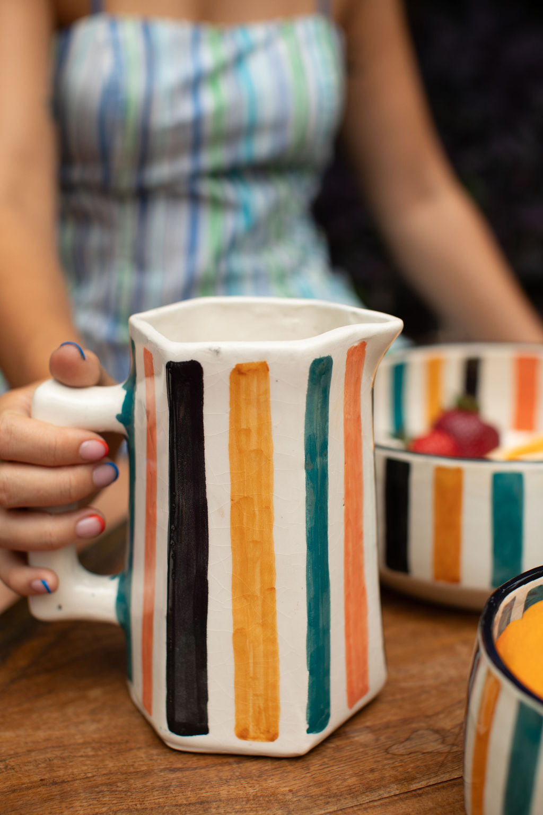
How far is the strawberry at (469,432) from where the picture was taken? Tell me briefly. Approximately 0.614 m.
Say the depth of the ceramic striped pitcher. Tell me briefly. Looks like 0.406 m.
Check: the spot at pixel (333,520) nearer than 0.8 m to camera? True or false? True
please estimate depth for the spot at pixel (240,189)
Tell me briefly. 0.840 m from the camera.
